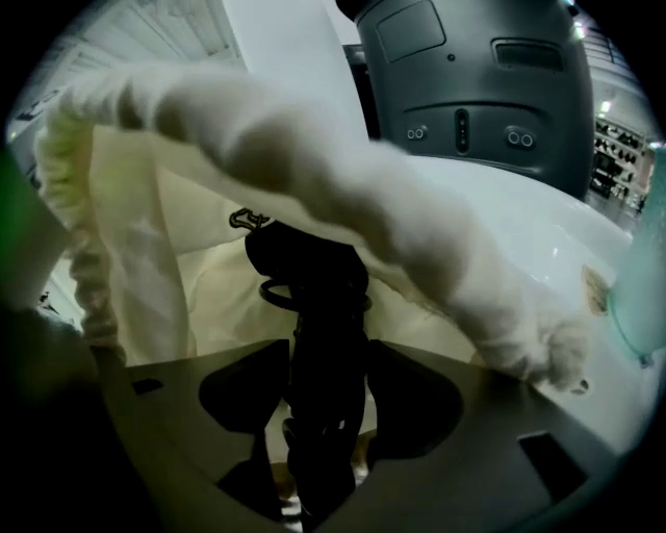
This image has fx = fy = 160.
In this image, the depth of point (x=447, y=147) is roughly 25.2 cm.
In this image, the depth of point (x=340, y=123) is roughly 33.3 cm.
In this image, the depth of point (x=454, y=169) is roughly 15.7 cm.
In this image, the depth of point (x=472, y=192) is roughly 12.5 cm.
In this image, the depth of point (x=443, y=163) is roughly 17.3 cm.
The distance from point (x=472, y=192) to point (x=443, y=163) is 8.2 cm.
A straight line from point (x=447, y=147) to point (x=340, y=123) would be 27.1 cm long.
